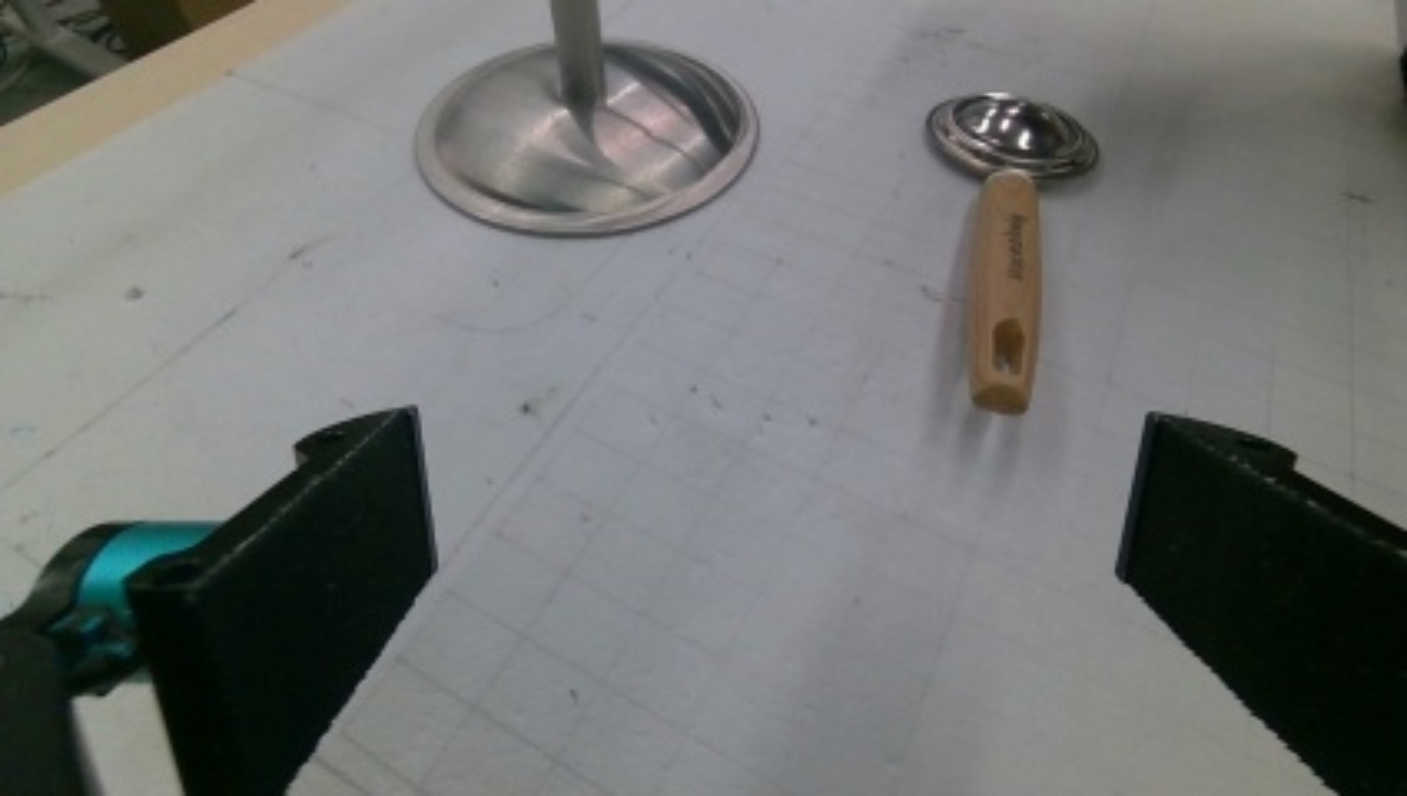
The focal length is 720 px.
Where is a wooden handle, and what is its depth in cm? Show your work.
Pixel: (1003, 286)
Edge pixels: (970, 293), (1040, 293)
Size in the image = 1040 - 970 = 70 px
True size ~ 2.2 cm
Depth = focal length * true size / size in the image = 720 * 2.2 / 70 = 22.6 cm
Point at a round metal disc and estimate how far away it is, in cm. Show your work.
Pixel: (549, 167)
Edge pixels: (416, 139), (754, 139)
Size in the image = 754 - 416 = 338 px
True size ~ 14.4 cm
Depth = focal length * true size / size in the image = 720 * 14.4 / 338 = 30.7 cm
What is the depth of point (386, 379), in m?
0.234
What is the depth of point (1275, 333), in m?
0.252
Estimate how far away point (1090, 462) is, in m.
0.219
